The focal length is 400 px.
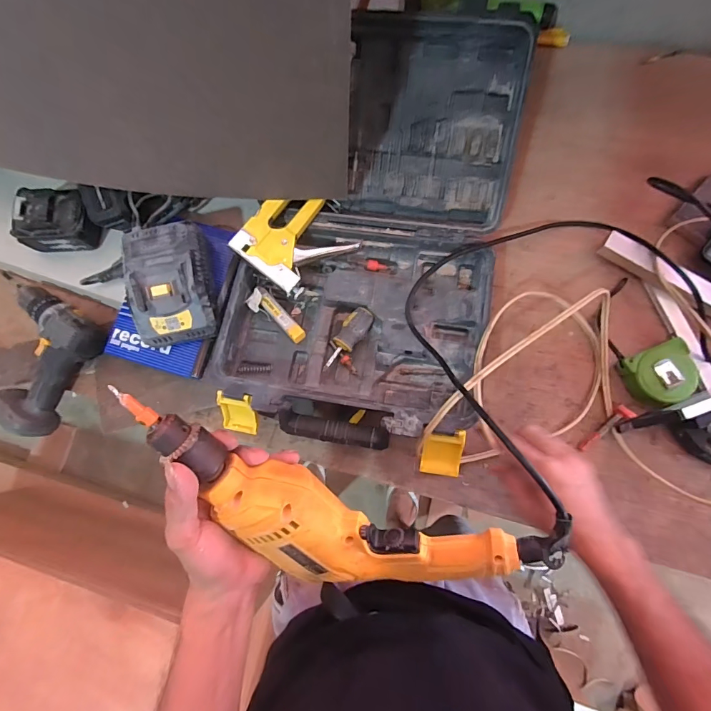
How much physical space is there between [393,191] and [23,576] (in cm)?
115.1

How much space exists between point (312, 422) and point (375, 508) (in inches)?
36.96

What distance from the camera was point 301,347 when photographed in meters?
0.55

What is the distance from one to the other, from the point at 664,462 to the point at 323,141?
583 millimetres

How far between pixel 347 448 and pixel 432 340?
0.618 feet

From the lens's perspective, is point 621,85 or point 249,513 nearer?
point 249,513

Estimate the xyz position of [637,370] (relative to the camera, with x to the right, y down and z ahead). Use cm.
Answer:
(35.6, 2.0, 51.1)

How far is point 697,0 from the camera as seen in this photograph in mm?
542

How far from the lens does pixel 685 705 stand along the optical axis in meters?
0.32

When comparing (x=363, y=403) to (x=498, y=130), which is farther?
(x=498, y=130)

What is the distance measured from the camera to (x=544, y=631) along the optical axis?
1.25 m

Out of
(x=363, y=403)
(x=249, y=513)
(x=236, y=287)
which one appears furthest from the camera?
(x=236, y=287)

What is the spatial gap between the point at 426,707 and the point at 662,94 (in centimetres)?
79.9

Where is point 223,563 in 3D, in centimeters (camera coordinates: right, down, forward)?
(-10.6, 16.7, 31.9)

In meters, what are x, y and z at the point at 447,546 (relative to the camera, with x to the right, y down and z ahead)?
(0.080, 0.168, 0.349)

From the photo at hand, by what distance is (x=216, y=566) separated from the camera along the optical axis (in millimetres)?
315

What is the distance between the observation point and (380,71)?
541 millimetres

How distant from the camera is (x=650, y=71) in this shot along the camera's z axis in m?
0.61

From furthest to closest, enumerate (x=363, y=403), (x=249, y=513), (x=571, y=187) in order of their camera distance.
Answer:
(x=571, y=187), (x=363, y=403), (x=249, y=513)

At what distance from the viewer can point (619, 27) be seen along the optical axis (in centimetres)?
60.1

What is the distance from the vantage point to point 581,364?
553mm

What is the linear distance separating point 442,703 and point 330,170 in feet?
1.70

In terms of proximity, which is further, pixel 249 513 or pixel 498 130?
pixel 498 130
